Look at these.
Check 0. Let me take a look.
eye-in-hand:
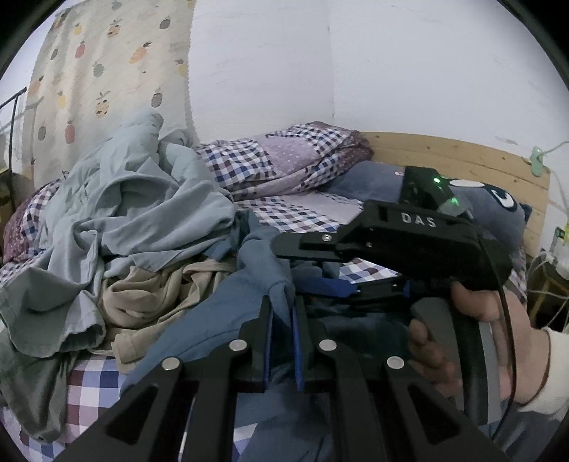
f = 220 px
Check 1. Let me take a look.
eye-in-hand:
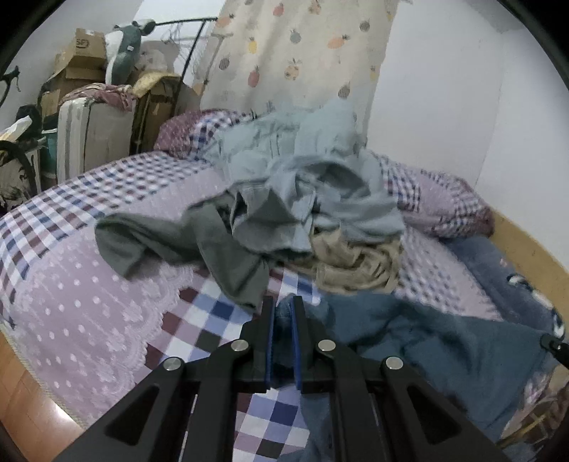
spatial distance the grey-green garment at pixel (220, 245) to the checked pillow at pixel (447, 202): 112.7 centimeters
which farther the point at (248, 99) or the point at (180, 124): The point at (248, 99)
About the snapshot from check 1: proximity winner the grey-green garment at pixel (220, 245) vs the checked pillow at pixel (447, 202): The grey-green garment
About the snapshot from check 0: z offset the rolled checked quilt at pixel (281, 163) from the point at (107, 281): 65.2 centimeters
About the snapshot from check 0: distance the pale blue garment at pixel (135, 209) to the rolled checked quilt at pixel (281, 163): 64.8 centimeters
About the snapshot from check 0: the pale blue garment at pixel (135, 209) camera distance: 38.0 centimeters
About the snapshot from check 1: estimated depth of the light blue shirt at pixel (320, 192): 46.6 centimeters
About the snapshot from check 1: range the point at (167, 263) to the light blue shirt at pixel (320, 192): 34.2 centimeters
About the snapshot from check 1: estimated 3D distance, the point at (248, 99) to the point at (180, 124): 59.1 centimeters
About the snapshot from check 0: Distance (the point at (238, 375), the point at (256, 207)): 71.7 centimeters
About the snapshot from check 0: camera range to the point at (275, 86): 115.7 centimeters
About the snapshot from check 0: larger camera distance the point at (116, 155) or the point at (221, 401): The point at (116, 155)
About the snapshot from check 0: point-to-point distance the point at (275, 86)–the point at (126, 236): 139.5 centimeters
